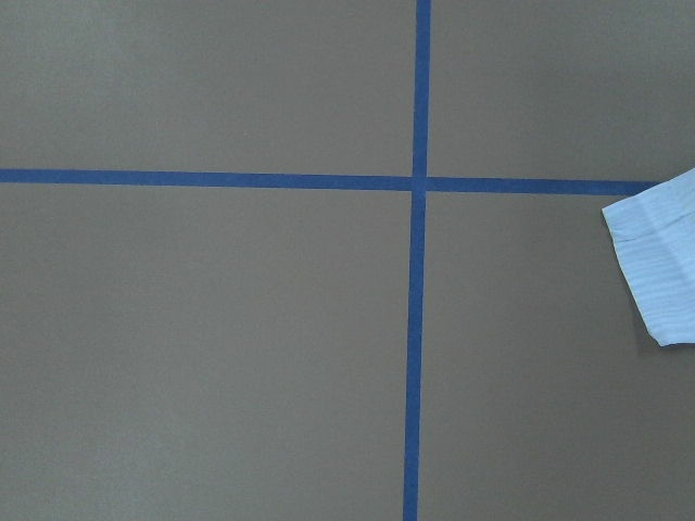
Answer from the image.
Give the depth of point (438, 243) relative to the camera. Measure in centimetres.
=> I'd estimate 35.0 centimetres.
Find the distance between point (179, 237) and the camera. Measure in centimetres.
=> Approximately 35.8 centimetres.
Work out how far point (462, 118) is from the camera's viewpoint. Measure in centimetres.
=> 34.9 centimetres from the camera.
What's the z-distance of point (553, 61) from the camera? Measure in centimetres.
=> Point (553, 61) sits about 34.6 centimetres away.
